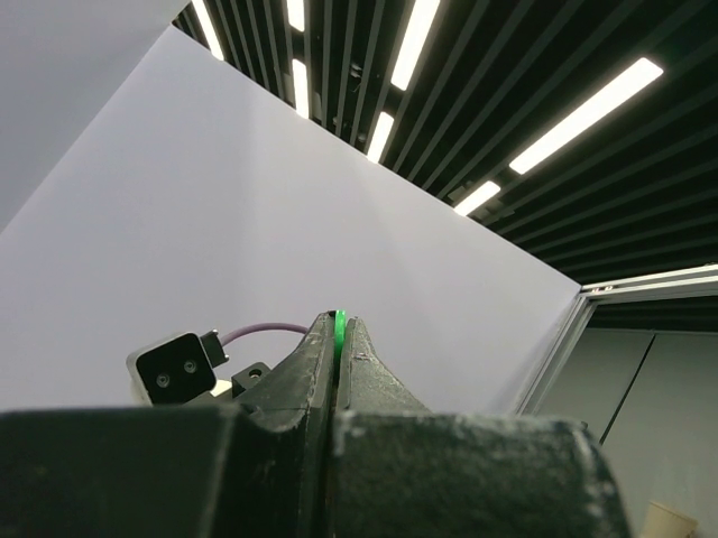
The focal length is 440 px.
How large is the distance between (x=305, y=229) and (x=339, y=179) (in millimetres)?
121

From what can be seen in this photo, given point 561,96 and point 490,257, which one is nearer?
point 490,257

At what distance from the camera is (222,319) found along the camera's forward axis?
2.764 ft

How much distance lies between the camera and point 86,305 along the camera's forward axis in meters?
0.84

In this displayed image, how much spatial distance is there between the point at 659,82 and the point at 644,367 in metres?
2.47

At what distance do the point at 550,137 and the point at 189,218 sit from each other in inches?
83.69

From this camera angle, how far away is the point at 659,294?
2.244 feet

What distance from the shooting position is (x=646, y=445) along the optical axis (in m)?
2.98

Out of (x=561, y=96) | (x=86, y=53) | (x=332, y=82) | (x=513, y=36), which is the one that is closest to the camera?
(x=86, y=53)

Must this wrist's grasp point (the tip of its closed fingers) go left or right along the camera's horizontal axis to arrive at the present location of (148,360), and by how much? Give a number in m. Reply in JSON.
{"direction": "left", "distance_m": 0.124}

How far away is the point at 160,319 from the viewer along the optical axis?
838 millimetres

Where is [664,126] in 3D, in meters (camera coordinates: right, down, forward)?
(1.462, -0.703, 2.069)

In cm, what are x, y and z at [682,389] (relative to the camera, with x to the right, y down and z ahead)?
(227.2, 80.5, 303.9)

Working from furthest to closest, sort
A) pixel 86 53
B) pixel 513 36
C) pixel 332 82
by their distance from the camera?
pixel 332 82 > pixel 513 36 > pixel 86 53

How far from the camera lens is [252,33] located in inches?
140.58

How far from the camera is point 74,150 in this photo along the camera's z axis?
0.87 meters

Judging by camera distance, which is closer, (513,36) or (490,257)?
(490,257)

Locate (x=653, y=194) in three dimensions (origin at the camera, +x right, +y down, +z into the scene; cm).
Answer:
(173.3, -46.6, 254.8)

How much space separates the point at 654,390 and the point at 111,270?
12.091 feet

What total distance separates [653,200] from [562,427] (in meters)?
3.09

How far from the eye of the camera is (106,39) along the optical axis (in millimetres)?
790

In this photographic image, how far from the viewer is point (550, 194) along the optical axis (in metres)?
3.05

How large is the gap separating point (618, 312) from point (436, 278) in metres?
3.71

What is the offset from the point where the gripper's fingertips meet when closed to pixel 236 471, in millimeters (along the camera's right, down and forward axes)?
(-6, 0, -111)

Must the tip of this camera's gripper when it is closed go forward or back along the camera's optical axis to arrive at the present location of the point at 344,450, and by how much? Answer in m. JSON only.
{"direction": "back", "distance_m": 0.117}

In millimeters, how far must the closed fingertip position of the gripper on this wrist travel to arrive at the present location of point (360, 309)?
707
